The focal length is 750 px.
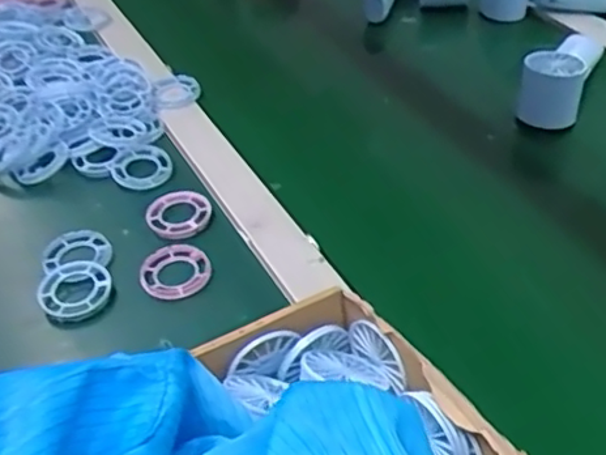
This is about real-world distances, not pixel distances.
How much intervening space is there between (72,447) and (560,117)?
0.529m

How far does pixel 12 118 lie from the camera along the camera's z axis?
2.209 ft

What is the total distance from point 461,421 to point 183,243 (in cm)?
27.9

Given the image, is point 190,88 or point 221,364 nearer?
point 221,364

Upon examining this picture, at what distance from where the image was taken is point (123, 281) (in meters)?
0.550

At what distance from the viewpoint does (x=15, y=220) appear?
604 mm

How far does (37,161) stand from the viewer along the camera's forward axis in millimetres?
631

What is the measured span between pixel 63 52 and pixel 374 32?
0.335 metres

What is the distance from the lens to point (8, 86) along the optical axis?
70.7 cm

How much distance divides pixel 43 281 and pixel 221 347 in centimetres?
19.9

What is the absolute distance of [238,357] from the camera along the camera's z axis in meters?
0.409

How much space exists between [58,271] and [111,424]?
278 millimetres

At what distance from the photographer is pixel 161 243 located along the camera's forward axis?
57.6 cm

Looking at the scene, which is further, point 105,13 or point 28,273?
point 105,13

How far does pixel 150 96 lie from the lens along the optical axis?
700 millimetres

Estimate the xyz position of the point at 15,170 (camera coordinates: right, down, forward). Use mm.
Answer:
(-240, -47, 632)

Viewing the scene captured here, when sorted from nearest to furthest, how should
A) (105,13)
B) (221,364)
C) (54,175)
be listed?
(221,364) → (54,175) → (105,13)

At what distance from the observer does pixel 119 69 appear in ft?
2.319

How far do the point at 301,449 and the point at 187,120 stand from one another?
0.462 m

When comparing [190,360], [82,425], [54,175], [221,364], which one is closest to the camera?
[82,425]

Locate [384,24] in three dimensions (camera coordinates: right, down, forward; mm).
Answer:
(91, -227, 833)

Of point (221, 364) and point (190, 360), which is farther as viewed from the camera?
point (221, 364)

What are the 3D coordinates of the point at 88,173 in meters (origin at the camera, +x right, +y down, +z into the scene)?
(-0.182, -0.046, 0.639)
